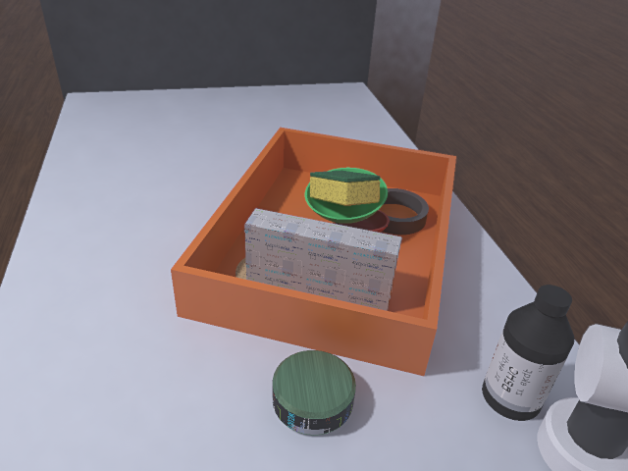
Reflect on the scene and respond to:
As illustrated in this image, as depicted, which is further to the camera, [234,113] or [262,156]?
[234,113]

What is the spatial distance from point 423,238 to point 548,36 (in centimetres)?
391.6

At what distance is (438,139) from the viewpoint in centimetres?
249.6

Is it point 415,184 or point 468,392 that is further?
point 415,184

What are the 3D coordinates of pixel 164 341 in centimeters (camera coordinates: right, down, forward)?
(-17.3, 12.3, 61.3)

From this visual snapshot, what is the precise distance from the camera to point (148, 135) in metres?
1.027

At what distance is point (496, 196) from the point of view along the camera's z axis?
210.9cm

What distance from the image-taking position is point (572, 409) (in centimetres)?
52.5

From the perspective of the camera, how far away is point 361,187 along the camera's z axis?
0.705 meters

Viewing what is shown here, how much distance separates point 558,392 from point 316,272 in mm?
303

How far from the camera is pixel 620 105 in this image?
2968 mm

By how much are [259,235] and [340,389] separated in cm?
21.4

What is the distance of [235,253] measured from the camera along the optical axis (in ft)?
2.444

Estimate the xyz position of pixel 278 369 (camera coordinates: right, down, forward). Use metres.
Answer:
(-0.037, 0.138, 0.547)

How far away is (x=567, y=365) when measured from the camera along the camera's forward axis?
0.616 m

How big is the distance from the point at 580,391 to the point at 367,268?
0.843 ft

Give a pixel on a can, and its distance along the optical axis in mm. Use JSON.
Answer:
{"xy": [313, 392], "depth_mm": 526}

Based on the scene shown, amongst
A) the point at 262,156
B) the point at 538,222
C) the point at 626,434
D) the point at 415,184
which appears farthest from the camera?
the point at 538,222
